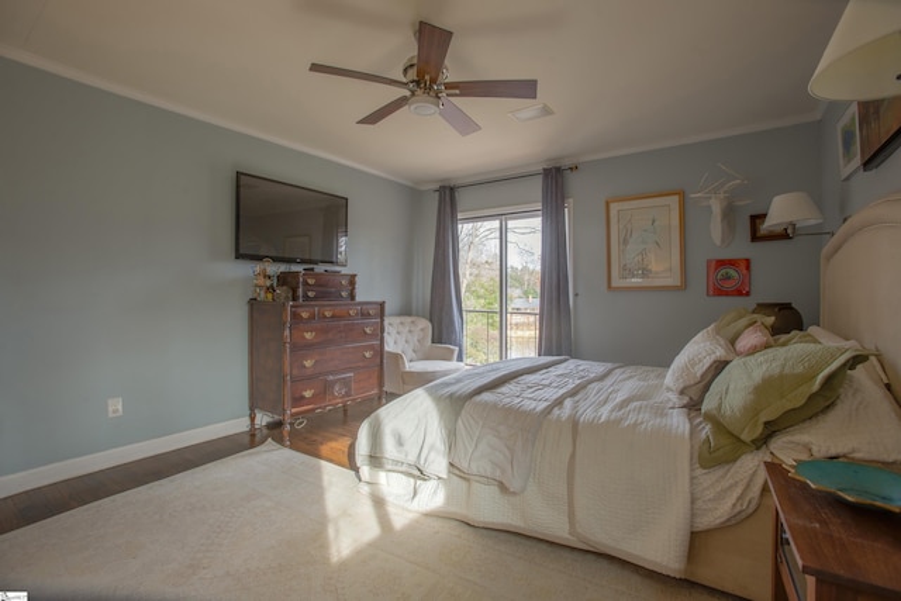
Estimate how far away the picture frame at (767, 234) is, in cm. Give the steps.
Endpoints: (749, 237), (791, 237)
Actual span: about 34.9 cm
Span in pixels = 791 - 749 = 42 px
Focal length: about 390 px
Depth = focal length * actual span / span in pixels = 390 * 34.9 / 42 = 324.1 cm
